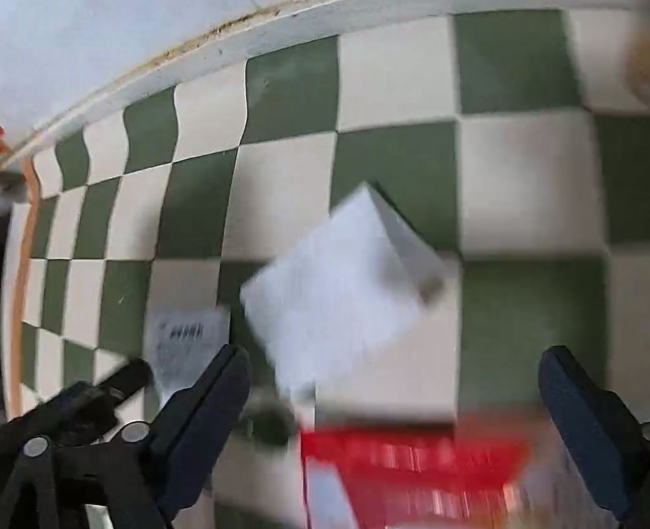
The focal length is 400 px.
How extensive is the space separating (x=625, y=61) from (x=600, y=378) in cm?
17.6

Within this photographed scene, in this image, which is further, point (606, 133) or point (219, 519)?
point (219, 519)

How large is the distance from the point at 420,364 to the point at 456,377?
1.8 cm

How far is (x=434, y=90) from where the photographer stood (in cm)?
19.9

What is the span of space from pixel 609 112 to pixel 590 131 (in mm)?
19

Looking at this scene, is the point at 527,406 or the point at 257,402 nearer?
the point at 527,406

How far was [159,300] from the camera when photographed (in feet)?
0.869

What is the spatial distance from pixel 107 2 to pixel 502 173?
29.9cm

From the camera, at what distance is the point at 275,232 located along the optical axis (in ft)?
0.747

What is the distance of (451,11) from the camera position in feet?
0.668

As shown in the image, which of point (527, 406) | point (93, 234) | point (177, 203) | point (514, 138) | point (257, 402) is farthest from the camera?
point (93, 234)

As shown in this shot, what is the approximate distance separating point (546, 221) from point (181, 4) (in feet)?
0.903

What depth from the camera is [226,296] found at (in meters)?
0.237

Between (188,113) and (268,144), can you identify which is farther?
(188,113)

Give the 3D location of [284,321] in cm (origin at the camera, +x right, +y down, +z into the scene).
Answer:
(-2.2, 3.1, 21.3)

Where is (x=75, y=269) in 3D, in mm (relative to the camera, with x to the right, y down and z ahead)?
(-248, 8, 334)

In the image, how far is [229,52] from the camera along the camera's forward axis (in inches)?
10.20

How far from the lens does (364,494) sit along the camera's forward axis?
0.174 meters

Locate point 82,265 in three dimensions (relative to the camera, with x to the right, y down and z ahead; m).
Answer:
(-0.235, 0.004, 0.328)

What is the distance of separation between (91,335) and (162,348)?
0.106 metres

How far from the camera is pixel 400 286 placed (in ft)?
0.616

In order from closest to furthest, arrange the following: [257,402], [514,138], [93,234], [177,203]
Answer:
[514,138], [257,402], [177,203], [93,234]

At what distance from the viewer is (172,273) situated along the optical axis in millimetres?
263
